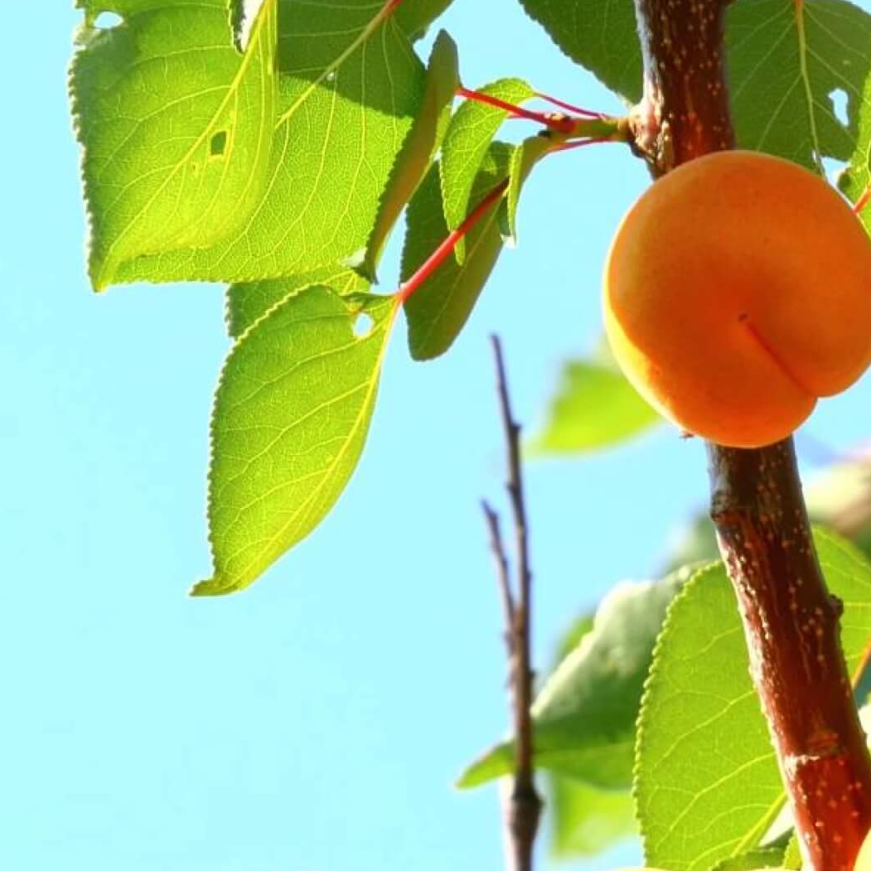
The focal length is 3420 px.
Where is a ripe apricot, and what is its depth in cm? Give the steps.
Location: (742, 295)
Opposite edges: (738, 152), (745, 448)
Apparent size = √((745 - 738)² + (448 - 152)²) = 296 px
Physical size ≈ 4.6 cm
Depth = focal length × physical size / apparent size = 3420 × 4.6 / 296 = 53.1 cm
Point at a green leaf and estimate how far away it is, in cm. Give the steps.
Location: (723, 717)
Opposite edges: (653, 863), (821, 532)
Apparent size = √((821 - 653)² + (863 - 532)²) = 371 px
Physical size ≈ 6.8 cm
Depth = focal length × physical size / apparent size = 3420 × 6.8 / 371 = 62.7 cm
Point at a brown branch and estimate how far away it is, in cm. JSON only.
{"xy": [516, 674], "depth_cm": 77.5}
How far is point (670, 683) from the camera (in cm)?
62.7
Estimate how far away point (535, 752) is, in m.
0.763
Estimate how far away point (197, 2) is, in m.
0.578
